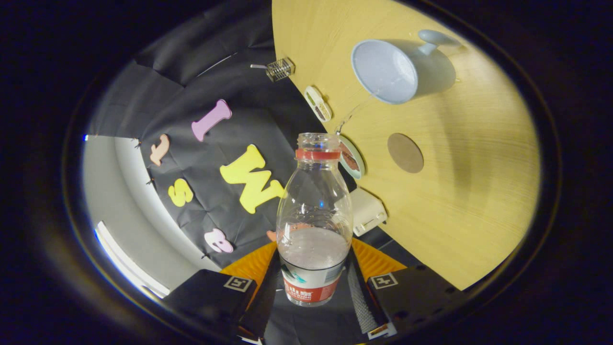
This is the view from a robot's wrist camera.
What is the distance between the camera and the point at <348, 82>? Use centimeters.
28.1 centimeters
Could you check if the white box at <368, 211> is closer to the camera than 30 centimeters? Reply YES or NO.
NO
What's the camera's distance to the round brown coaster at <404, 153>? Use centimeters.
28.2 centimeters
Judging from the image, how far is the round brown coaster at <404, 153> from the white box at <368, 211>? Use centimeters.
36.0 centimeters
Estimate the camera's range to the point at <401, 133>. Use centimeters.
25.5 centimeters
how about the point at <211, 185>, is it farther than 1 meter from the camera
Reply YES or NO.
NO
